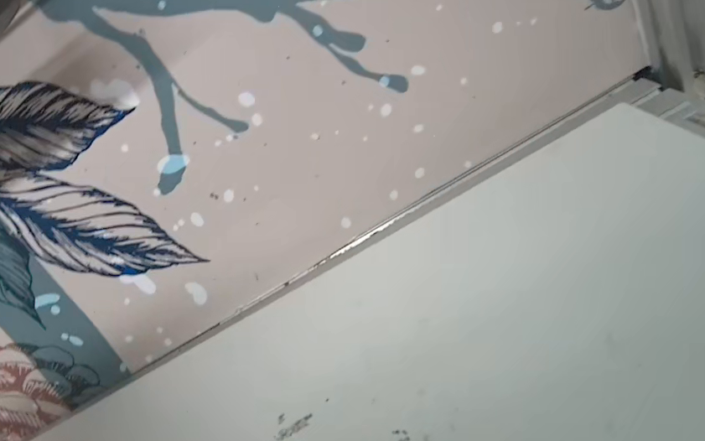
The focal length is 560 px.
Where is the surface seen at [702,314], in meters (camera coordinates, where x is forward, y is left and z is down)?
(0.384, -0.179, 0.050)

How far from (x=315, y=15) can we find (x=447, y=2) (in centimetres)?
10.8

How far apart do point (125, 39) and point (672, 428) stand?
43.3cm

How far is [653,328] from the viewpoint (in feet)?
1.274

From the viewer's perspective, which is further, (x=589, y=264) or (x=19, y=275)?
(x=19, y=275)

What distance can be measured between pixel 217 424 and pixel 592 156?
35.2cm

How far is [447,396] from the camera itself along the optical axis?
39.8 centimetres

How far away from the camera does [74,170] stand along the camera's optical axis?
48.4 cm

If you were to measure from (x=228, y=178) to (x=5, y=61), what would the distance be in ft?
0.734

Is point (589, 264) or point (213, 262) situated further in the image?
point (213, 262)

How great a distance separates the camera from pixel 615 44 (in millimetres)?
585

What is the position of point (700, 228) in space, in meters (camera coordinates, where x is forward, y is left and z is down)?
(0.430, -0.198, 0.007)

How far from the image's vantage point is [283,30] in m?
0.494

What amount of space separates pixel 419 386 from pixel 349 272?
142mm

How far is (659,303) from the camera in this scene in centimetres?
39.9

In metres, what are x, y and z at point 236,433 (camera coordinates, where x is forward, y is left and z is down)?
(0.438, 0.092, 0.158)

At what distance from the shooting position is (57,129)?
0.464 meters

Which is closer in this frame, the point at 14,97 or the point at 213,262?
the point at 14,97

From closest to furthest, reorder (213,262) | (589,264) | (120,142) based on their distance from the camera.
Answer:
(589,264) < (120,142) < (213,262)

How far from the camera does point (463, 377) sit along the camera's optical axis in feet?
1.330

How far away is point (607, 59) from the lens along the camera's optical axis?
1.935ft

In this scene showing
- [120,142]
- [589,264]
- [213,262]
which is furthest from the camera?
[213,262]

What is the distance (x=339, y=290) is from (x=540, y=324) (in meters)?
0.163
